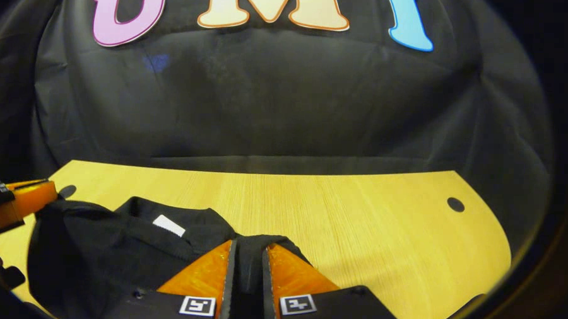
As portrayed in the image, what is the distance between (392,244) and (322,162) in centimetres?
33.2

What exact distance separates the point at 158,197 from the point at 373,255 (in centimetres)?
33.4

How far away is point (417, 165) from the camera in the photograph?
0.59 meters

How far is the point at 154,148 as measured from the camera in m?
0.47

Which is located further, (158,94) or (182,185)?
(158,94)

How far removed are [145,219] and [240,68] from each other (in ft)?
1.25

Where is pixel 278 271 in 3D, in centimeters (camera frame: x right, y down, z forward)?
(0.0, 6.9, 9.9)

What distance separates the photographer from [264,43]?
0.39m

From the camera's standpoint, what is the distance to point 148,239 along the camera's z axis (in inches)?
7.45

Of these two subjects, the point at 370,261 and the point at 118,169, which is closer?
the point at 370,261

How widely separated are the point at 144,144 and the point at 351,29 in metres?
0.62

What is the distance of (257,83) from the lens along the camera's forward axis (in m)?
0.43

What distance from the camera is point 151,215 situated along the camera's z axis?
0.784ft

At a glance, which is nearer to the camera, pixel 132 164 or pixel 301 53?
pixel 301 53

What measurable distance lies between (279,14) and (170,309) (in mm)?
529

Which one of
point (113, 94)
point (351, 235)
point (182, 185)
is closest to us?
point (351, 235)

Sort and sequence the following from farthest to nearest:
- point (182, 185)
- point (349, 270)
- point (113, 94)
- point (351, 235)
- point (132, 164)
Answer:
point (132, 164), point (113, 94), point (182, 185), point (351, 235), point (349, 270)

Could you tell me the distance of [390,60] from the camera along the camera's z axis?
42.0 cm

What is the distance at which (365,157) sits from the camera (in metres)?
0.55

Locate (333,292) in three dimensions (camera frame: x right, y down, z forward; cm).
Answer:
(2.5, 6.4, 7.0)

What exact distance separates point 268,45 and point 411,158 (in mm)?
548

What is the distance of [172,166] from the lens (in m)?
0.49

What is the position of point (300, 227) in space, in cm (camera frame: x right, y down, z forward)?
(2.5, 10.1, 26.0)
